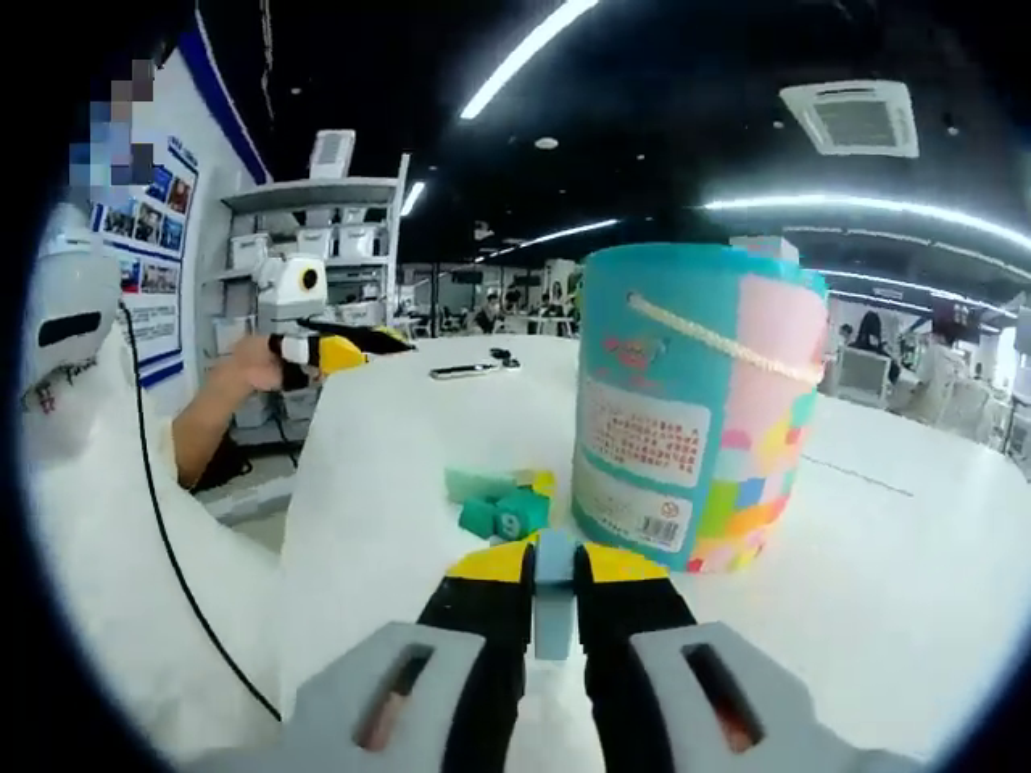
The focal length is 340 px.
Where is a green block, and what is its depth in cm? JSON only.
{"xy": [524, 508], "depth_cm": 22.9}
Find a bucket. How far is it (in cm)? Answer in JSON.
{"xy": [703, 337], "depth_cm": 16.1}
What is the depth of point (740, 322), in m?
0.152
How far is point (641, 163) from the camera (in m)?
3.039
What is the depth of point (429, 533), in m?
0.235
